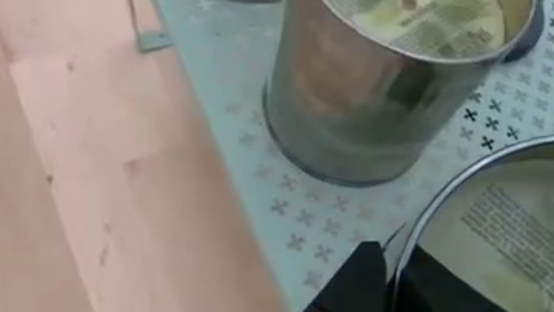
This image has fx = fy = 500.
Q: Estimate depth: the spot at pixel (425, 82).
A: 0.141 meters
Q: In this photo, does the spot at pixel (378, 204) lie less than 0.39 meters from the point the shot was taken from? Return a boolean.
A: true
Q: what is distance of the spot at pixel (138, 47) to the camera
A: 0.378 meters
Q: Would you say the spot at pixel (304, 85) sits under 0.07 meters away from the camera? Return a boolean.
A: false
